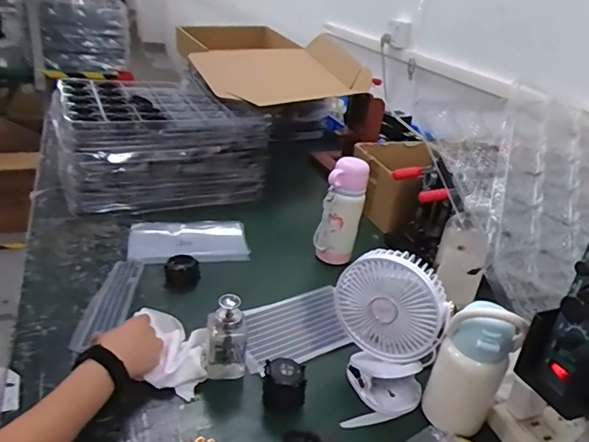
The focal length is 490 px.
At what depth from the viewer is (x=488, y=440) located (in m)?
0.656

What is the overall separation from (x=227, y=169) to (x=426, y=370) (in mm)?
648

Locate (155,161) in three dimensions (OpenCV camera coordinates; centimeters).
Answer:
(-30.3, -12.9, 106.6)

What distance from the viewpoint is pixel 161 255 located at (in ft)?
3.044

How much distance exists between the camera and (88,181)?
1.016 m

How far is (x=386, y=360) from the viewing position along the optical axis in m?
0.685

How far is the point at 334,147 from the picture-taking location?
1.471m

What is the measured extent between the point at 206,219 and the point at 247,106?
1.015ft

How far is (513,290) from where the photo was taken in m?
0.653

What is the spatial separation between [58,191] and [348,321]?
76.7 cm

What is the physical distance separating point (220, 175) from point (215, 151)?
0.190 ft

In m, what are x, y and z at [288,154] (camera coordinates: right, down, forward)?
(-0.018, -0.201, 1.485)

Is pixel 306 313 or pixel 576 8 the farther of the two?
pixel 576 8

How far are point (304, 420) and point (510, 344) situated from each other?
0.897ft

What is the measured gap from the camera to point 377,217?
1172mm

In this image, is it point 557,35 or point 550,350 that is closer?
point 550,350

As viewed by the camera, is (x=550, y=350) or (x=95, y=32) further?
(x=95, y=32)

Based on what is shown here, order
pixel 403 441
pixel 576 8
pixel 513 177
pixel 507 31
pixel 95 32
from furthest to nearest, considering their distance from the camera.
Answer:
pixel 95 32
pixel 507 31
pixel 576 8
pixel 513 177
pixel 403 441

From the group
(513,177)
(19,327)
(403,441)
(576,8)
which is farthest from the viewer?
(576,8)

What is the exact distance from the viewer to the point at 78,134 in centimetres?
95.9

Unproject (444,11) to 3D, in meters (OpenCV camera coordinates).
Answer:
(0.501, -0.697, 1.631)

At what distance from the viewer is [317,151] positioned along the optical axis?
60.19 inches

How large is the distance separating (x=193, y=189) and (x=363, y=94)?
1.783 feet
